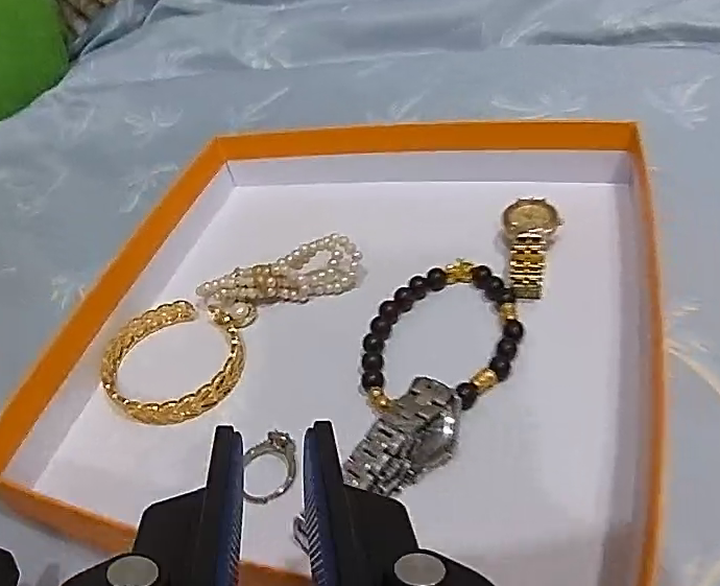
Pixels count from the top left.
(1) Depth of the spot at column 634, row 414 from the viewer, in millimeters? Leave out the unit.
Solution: 188
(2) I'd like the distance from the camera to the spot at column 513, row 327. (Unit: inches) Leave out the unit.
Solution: 8.6
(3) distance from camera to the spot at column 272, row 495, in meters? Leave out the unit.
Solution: 0.194
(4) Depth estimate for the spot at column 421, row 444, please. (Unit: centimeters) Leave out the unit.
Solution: 18.8
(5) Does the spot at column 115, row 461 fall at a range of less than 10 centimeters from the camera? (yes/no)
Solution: no
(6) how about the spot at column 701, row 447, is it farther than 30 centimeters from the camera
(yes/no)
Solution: no
